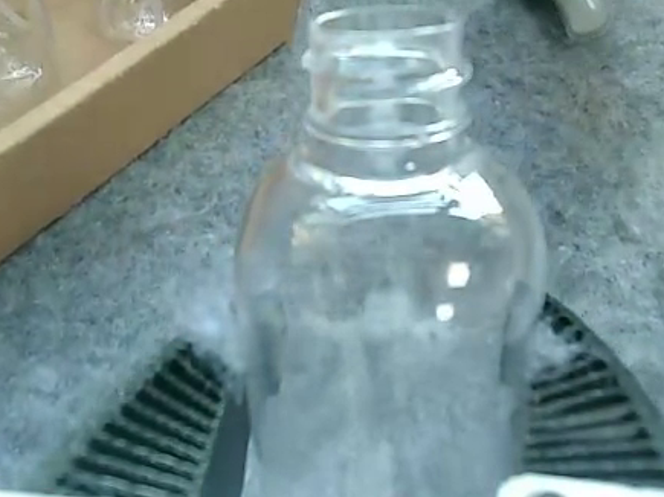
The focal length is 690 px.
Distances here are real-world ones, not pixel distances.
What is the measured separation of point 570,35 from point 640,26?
1.26 inches

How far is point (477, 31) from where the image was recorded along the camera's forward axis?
0.821 ft

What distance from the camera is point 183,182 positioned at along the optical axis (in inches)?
7.77

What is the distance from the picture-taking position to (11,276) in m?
0.175

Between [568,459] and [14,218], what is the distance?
135mm

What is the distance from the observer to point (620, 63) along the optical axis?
0.253m

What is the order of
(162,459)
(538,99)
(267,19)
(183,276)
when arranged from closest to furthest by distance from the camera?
(162,459)
(183,276)
(267,19)
(538,99)

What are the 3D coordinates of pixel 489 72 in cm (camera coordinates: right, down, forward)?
(5.5, -6.2, 24.0)

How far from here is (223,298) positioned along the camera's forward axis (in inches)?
7.16

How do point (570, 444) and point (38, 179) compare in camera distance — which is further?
point (38, 179)

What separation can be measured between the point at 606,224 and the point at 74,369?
158 millimetres

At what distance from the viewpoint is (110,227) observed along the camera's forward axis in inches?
7.34

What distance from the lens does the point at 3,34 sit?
0.213 m

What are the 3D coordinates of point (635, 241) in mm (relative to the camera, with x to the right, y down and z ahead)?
(92, -2, 213)

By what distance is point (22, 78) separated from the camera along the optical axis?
0.675 feet

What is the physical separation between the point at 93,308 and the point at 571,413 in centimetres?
12.0

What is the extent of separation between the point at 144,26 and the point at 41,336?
106mm

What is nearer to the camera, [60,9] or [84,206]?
[84,206]

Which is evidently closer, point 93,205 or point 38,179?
point 38,179

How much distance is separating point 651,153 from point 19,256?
0.199 metres

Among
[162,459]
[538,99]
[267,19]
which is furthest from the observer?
[538,99]

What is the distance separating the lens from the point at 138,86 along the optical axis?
0.561ft

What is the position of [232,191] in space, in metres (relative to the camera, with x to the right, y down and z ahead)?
(-0.029, -0.017, 0.199)
